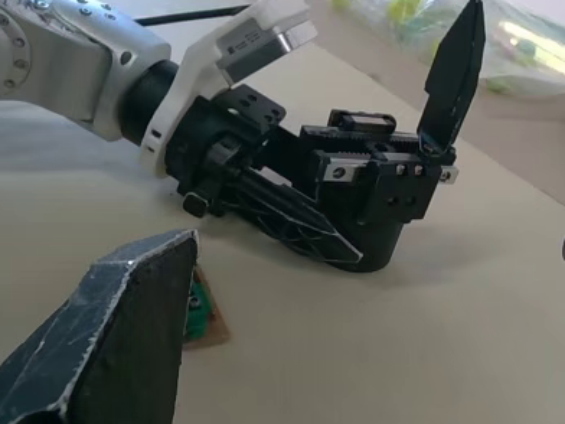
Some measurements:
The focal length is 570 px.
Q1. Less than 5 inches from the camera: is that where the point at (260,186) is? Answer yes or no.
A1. No

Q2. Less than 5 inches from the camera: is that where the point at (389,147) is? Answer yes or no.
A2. No

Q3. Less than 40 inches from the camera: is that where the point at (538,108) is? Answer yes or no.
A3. Yes

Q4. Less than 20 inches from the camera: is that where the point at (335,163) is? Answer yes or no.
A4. Yes

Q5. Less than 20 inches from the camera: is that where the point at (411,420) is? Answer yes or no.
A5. Yes

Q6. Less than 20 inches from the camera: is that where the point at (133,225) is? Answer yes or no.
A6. Yes

